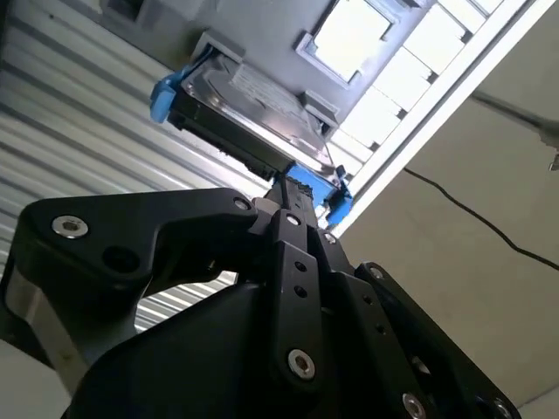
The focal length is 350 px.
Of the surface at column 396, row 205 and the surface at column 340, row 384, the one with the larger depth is the surface at column 396, row 205.
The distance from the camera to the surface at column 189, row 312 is 7.4cm.
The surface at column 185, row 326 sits 6.9cm from the camera.
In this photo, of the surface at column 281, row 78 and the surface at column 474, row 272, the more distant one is the surface at column 474, row 272.
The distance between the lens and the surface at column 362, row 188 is 37.1cm.
